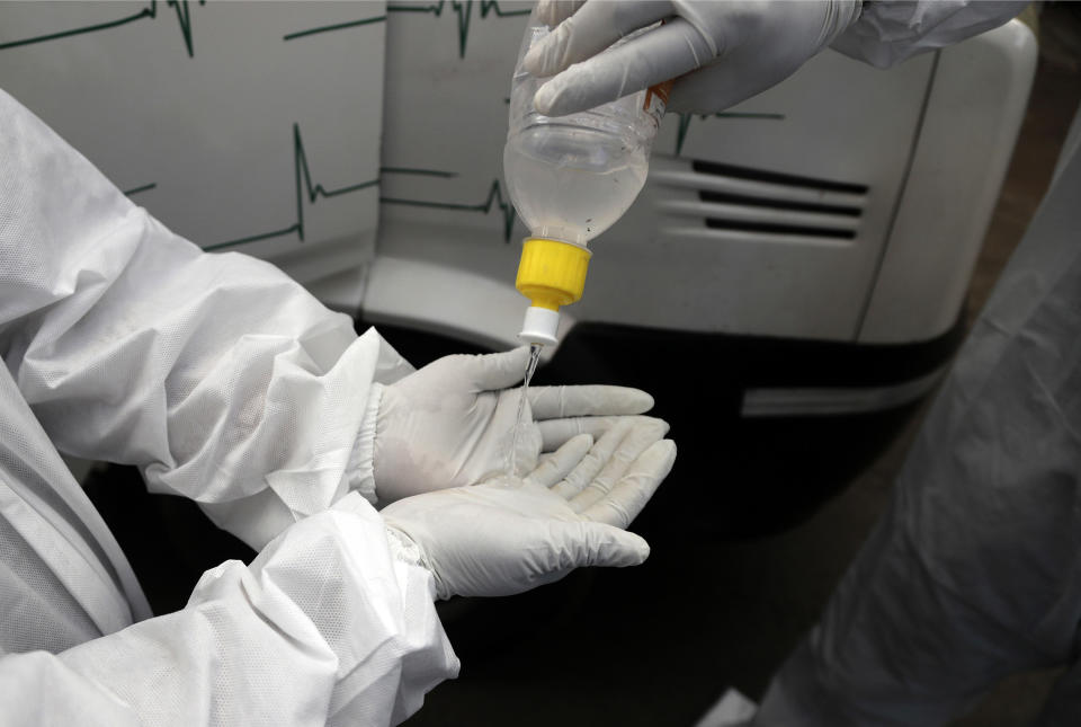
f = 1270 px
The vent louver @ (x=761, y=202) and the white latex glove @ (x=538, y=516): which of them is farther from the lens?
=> The vent louver
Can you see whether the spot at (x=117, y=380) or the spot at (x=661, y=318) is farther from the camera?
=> The spot at (x=661, y=318)
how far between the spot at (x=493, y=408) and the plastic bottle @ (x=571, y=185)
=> 16.8 centimetres
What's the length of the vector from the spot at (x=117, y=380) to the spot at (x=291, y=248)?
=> 23.3 centimetres
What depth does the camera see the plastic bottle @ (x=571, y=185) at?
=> 77.2 centimetres
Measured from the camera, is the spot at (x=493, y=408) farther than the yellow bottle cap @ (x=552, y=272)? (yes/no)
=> Yes
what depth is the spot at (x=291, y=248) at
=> 96.4 centimetres
